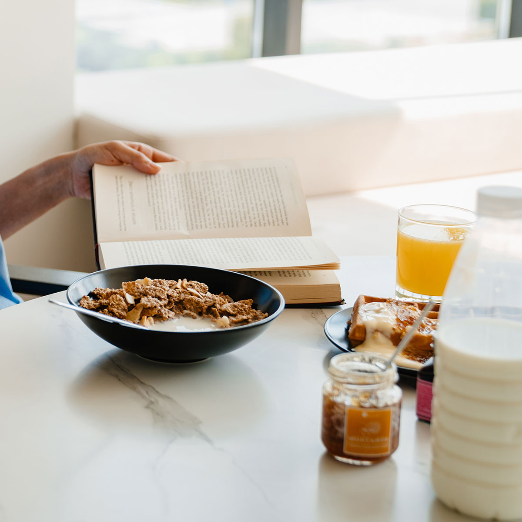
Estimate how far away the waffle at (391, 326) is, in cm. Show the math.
Edges: (349, 326), (433, 335)
Actual size across the view ~ 7.3 cm
Size in the image = sqrt((433 - 349)**2 + (335 - 326)**2) = 84 px
Focal length ~ 1270 px
Depth = focal length * actual size / size in the image = 1270 * 7.3 / 84 = 110.4 cm
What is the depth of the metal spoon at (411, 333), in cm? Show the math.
Edges: (432, 301), (386, 368)
Actual size across the view ~ 6.0 cm
Size in the image = sqrt((432 - 386)**2 + (368 - 301)**2) = 81 px
Depth = focal length * actual size / size in the image = 1270 * 6.0 / 81 = 94.1 cm
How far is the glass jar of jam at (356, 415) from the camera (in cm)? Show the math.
Edges: (362, 353), (362, 465)
Actual size across the view ~ 8.0 cm
Size in the image = 465 - 353 = 112 px
Depth = focal length * actual size / size in the image = 1270 * 8.0 / 112 = 90.7 cm
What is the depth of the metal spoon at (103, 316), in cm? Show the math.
Edges: (48, 300), (145, 329)
Actual size across the view ~ 8.2 cm
Size in the image = sqrt((145 - 48)**2 + (329 - 300)**2) = 101 px
Depth = focal length * actual size / size in the image = 1270 * 8.2 / 101 = 103.1 cm
